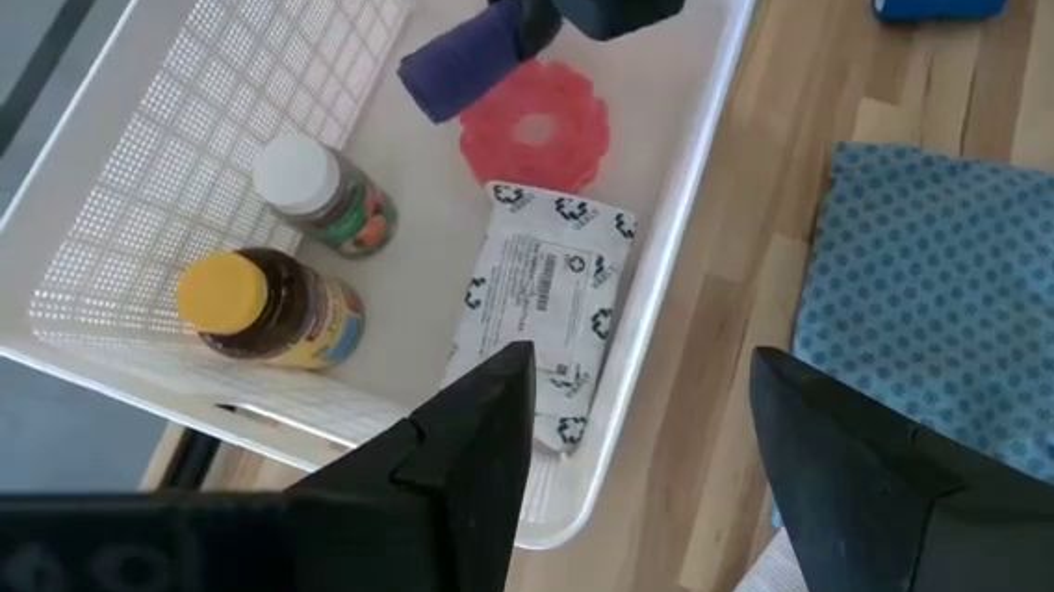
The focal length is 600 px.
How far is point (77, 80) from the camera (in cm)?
150.1
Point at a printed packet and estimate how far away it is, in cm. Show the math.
Location: (544, 310)
Endpoints: (464, 301), (610, 335)
Size in the image = sqrt((610 - 464)^2 + (335 - 301)^2) = 150 px
True size ≈ 10.7 cm
Depth = focal length * true size / size in the image = 600 * 10.7 / 150 = 42.8 cm
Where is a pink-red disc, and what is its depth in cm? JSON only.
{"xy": [539, 119], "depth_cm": 50.0}
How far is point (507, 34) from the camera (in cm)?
34.0
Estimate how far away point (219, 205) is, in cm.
38.6
